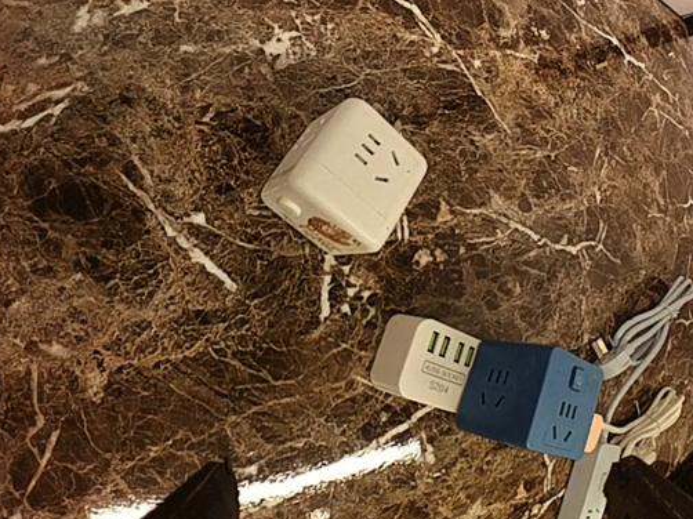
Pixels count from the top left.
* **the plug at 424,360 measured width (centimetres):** 5.7
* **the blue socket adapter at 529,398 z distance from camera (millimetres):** 241
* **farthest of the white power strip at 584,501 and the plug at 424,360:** white power strip
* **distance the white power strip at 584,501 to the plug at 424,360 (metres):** 0.248
